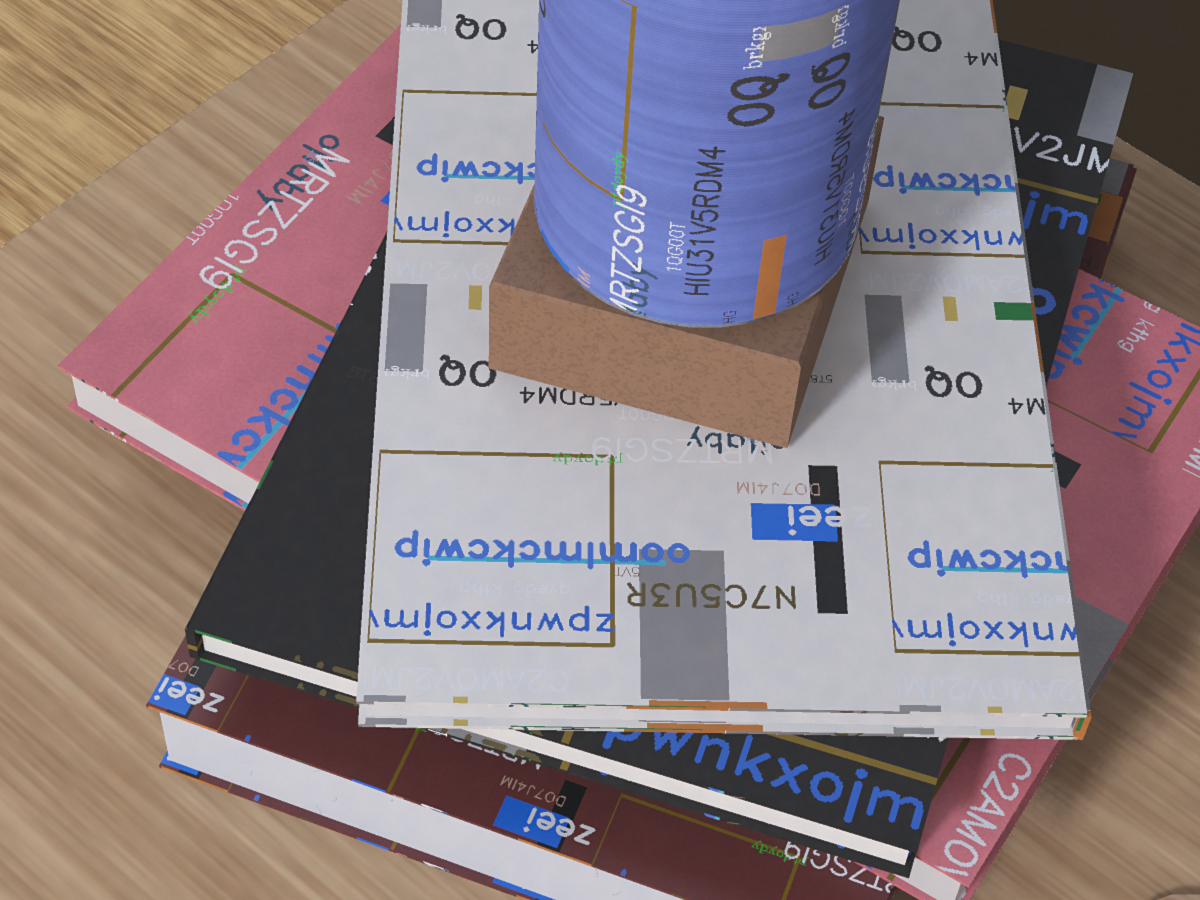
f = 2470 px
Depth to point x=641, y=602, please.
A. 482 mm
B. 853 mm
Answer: A
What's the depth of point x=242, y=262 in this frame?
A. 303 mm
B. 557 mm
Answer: B
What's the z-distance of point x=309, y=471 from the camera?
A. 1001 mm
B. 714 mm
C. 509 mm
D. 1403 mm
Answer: C
